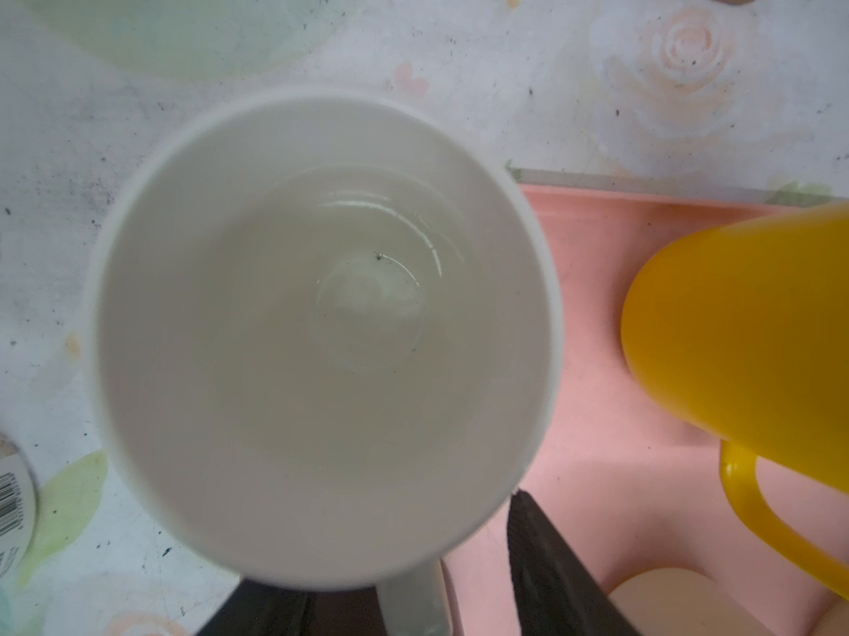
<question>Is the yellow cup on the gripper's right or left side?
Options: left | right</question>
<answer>right</answer>
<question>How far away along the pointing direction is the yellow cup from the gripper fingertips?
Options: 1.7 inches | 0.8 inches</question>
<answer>0.8 inches</answer>
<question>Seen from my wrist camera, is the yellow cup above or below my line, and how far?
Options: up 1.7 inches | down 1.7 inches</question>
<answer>up 1.7 inches</answer>
